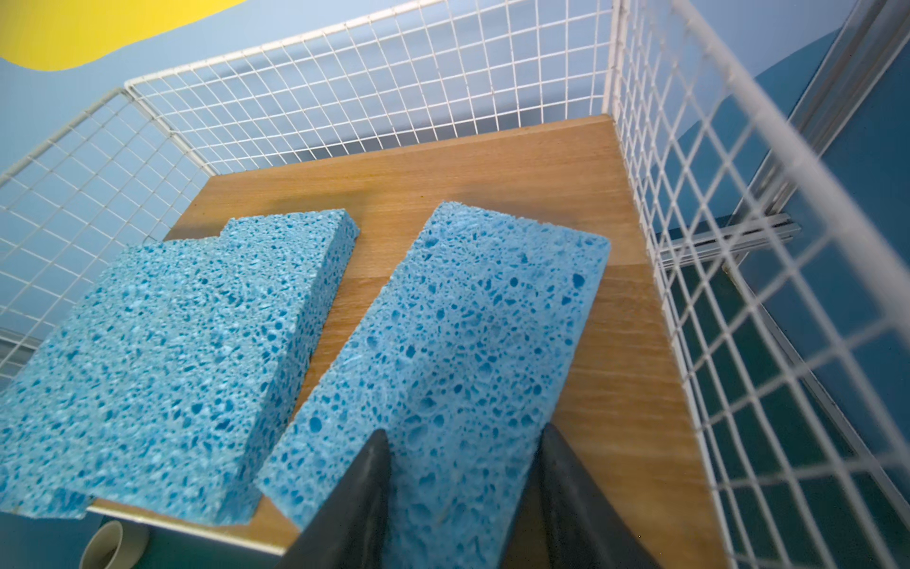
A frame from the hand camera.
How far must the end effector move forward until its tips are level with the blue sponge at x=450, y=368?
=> Roughly 0.7 in ahead of the tips.
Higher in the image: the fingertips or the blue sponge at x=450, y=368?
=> The blue sponge at x=450, y=368 is higher in the image.
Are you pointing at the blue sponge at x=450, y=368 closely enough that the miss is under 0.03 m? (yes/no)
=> Yes
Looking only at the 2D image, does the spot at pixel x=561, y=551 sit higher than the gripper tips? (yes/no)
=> No.
